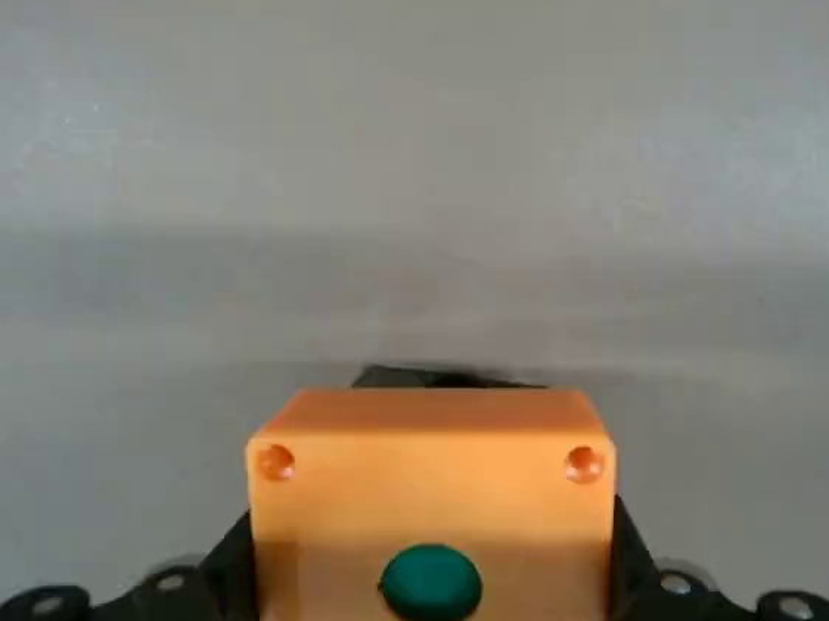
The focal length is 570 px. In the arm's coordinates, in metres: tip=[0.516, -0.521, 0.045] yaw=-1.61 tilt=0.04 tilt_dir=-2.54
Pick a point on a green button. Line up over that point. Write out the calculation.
Green button: pixel (429, 580)
Where the gripper would land: (444, 507)
Offset right in the image ≈ -0.001 m
Offset up in the image ≈ 0.002 m
Image right, in the arm's axes = (cos(yaw), sin(yaw)) = (cos(-1.61), sin(-1.61)) = (-0.039, -0.999)
Image up, in the arm's axes = (-sin(yaw), cos(yaw)) = (0.999, -0.039)
Move = offset right · image right + offset up · image up = -0.001 · (-0.039, -0.999) + 0.002 · (0.999, -0.039) = (0.002, 0.001) m
Goal = tip + move = (0.516, -0.521) + (0.002, 0.001) = (0.518, -0.520) m
Distance to move = √(0.002² + 0.001²) = 0.002 m
Lined up before moving (within 0.02 m)? 0.002 < 0.02, so yes
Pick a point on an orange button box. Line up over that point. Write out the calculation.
Orange button box: pixel (429, 491)
Where the gripper would land: (444, 507)
Offset right in the image ≈ -0.001 m
Offset up in the image ≈ 0.022 m
Image right, in the arm's axes = (cos(yaw), sin(yaw)) = (cos(-1.61), sin(-1.61)) = (-0.039, -0.999)
Image up, in the arm's axes = (-sin(yaw), cos(yaw)) = (0.999, -0.039)
Move = offset right · image right + offset up · image up = -0.001 · (-0.039, -0.999) + 0.022 · (0.999, -0.039) = (0.022, 0.000) m
Goal = tip + move = (0.516, -0.521) + (0.022, 0.000) = (0.538, -0.521) m
Distance to move = √(0.022² + 0.000²) = 0.022 m
Lined up before moving (within 0.02 m)? 0.022 ≥ 0.02, so no
